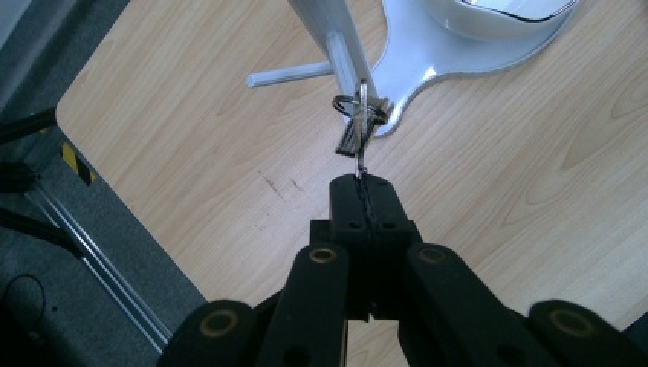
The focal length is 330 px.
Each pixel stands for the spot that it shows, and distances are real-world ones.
Prompt: what is distance between the point at 560,187 and the point at 78,214
Response: 144.3 centimetres

Prompt: Estimate the true distance between the point at 398,240 and the point at 630,227.
Response: 31.2 centimetres

Prompt: Camera distance of the point at 593,113?
Response: 28.3 centimetres

Prompt: Report the depth value at the point at 560,187.
Response: 28.9 centimetres

Prompt: Let me know the depth of the point at 630,227.
Response: 27.7 centimetres

Prompt: What distance separates the point at 226,51 from the camera?
Response: 36.5 centimetres

Prompt: Is the point at 78,214 at less than 180 centimetres from the camera?
Response: Yes

Prompt: Can you measure the point at 593,113 to the point at 431,280?
Response: 31.4 centimetres

